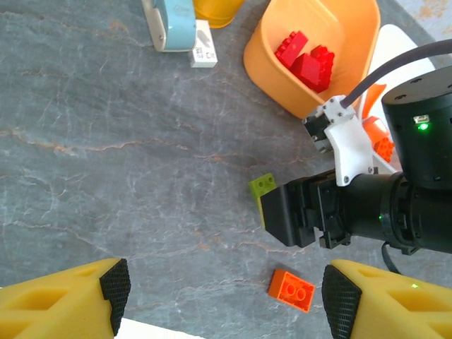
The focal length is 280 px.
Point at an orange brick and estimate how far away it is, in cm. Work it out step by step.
Pixel: (291, 289)
Edge pixels: (271, 280), (312, 299)
Apparent span = √((312 − 271)² + (299 − 280)²) = 45 px
Real span ≈ 5.4 cm
Depth = focal length × real span ÷ apparent span = 280 × 5.4 ÷ 45 = 33.6 cm
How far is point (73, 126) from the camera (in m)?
0.264
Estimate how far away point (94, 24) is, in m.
0.291
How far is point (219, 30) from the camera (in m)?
0.362
